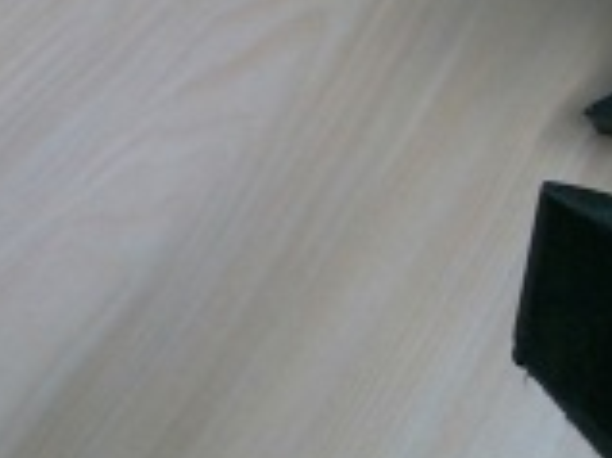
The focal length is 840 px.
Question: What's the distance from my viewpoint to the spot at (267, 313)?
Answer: about 253 millimetres

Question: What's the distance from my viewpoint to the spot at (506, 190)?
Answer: about 293 millimetres

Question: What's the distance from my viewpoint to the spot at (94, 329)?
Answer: about 238 millimetres

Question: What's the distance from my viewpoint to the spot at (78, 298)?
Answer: about 240 millimetres

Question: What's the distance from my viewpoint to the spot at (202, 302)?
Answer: about 249 millimetres

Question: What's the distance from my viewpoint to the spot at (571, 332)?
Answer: about 96 millimetres

